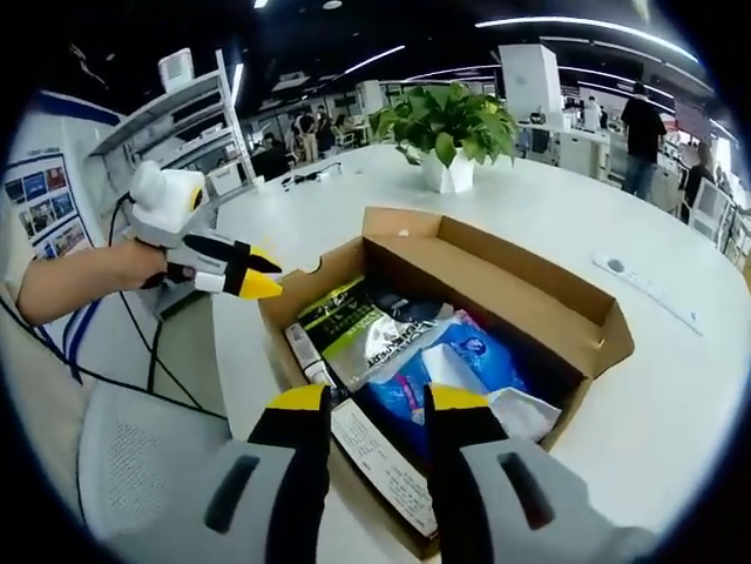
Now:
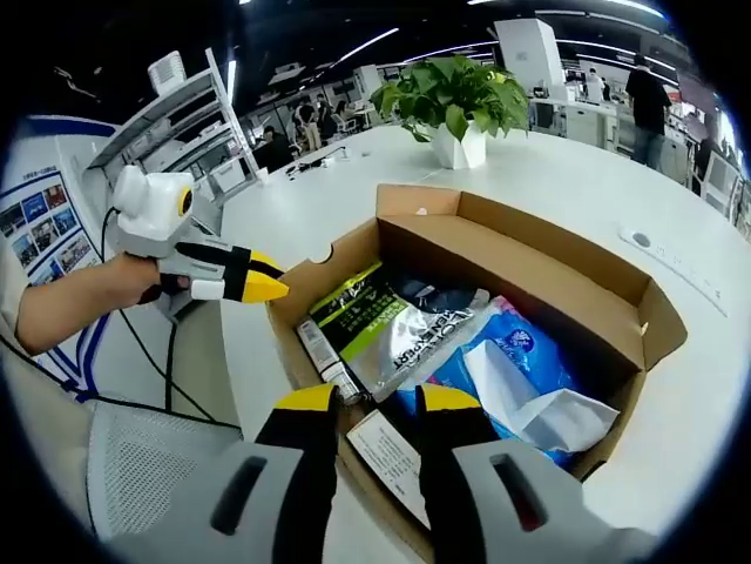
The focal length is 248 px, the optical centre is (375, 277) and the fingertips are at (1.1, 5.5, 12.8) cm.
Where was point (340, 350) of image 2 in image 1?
[322, 350]
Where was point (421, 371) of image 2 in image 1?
[389, 369]
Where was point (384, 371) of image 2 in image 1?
[358, 368]
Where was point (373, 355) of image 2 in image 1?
[350, 355]
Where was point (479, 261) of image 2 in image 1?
[446, 279]
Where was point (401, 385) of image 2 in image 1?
[372, 379]
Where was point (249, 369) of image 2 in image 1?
[238, 364]
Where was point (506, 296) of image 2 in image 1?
[467, 310]
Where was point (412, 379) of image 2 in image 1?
[382, 375]
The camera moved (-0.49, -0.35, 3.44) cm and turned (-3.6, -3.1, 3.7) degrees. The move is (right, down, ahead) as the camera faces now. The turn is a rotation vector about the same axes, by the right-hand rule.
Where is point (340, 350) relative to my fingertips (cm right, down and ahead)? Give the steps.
Match in image 1: (322, 350)
Lens distortion: too large to triangulate
Depth ≈ 22.0 cm
Right of the camera ≈ -3.2 cm
Down from the camera ≈ 6.8 cm
Offset = (right, down, depth) − fingertips = (-3.2, 6.8, 22.0) − (1.1, 5.5, 12.8) = (-4.3, 1.3, 9.2) cm
Would closing now pinch that exact spot? no
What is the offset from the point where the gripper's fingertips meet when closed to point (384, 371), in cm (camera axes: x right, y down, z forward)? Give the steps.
Match in image 1: (358, 368)
Lens distortion: small
With the camera's turn undone = (358, 368) rotated by (3.6, 3.1, -3.7) degrees = (377, 351)
Shift in y = 351 − 371 = -20 px
Pixels from centre = 351 − 277 = 74 px
Depth = (focal length × move down − pixels from centre × move ahead) ÷ shift = (248 × (-0.35) − 74 × 3.44) ÷ (-20) = (-86.8 − 254.56) ÷ (-20) = -341.36 ÷ (-20) = 17.1 cm
Right of the camera ≈ 0.6 cm
Down from the camera ≈ 6.9 cm
Offset = (right, down, depth) − fingertips = (0.6, 6.9, 17.1) − (1.1, 5.5, 12.8) = (-0.5, 1.4, 4.3) cm
Would closing now pinch that exact spot? no
